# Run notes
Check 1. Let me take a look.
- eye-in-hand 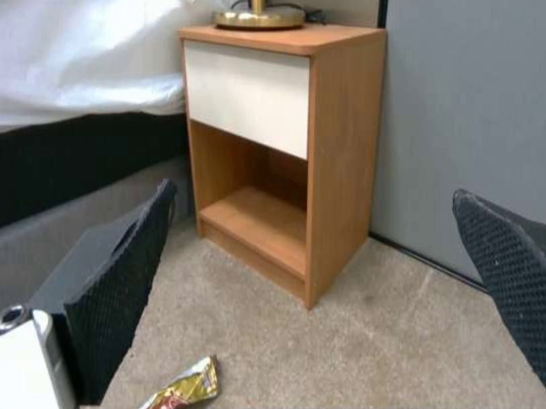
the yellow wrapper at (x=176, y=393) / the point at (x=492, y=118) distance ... 717 millimeters
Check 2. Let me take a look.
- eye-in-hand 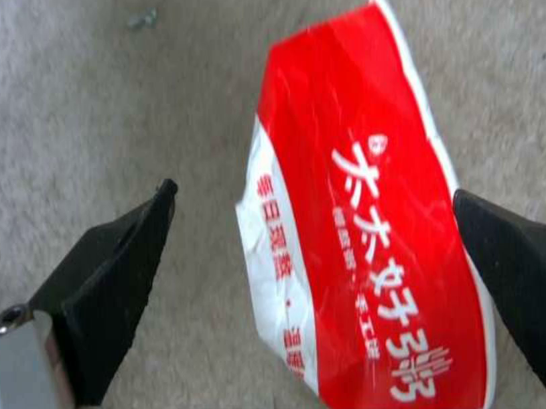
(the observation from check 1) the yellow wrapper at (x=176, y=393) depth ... 549 millimeters
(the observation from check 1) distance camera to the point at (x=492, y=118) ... 643 millimeters
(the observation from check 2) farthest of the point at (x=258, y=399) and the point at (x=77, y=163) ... The point at (x=77, y=163)
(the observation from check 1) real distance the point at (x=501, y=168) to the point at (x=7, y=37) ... 934 millimeters
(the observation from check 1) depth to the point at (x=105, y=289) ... 82 millimeters
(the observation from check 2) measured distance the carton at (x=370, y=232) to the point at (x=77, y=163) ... 208 millimeters
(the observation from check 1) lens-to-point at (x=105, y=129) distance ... 753 millimeters
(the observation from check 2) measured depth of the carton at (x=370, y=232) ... 139 millimeters
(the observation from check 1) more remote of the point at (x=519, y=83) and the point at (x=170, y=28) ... The point at (x=170, y=28)
